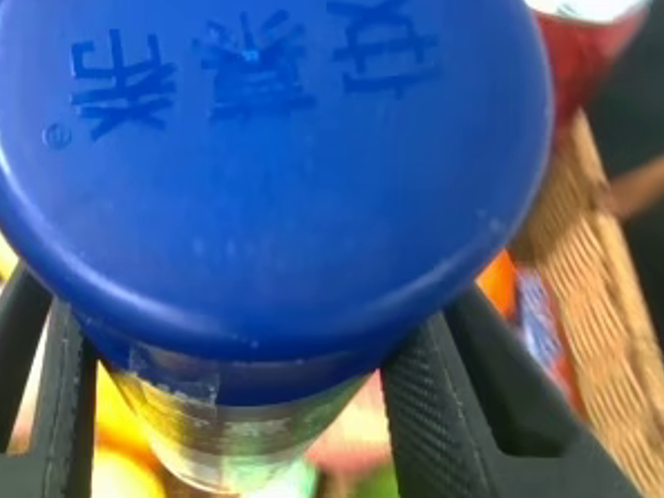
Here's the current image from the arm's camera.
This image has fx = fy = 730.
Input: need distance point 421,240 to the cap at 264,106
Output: 1.8cm
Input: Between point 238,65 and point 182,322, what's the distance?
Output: 2.5cm
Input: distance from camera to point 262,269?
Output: 6.1cm
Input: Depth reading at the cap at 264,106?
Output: 6.6cm
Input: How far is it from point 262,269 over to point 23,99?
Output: 2.7cm
